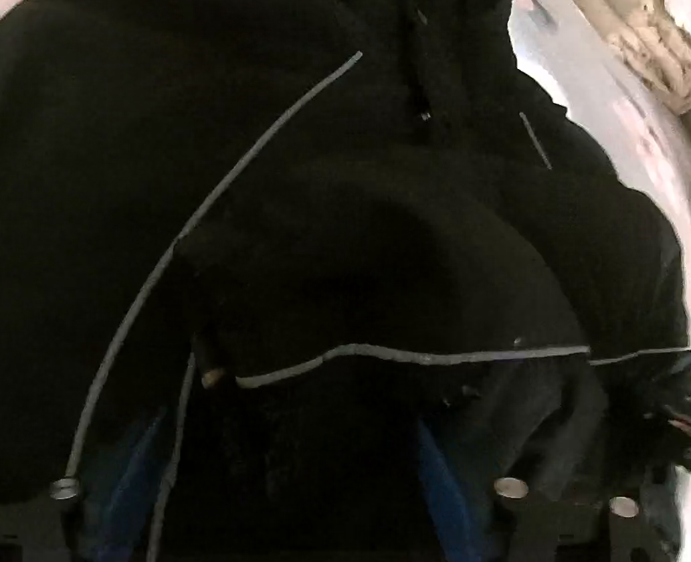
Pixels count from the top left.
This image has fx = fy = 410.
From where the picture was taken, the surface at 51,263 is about 9.9cm away.
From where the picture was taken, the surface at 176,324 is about 11.3cm away.
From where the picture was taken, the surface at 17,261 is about 9.4cm away.
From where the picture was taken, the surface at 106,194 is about 11.2cm away.
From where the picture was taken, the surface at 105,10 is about 12.6cm away.
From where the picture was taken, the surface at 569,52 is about 43.7cm away.
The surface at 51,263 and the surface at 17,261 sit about 1.2cm from each other.
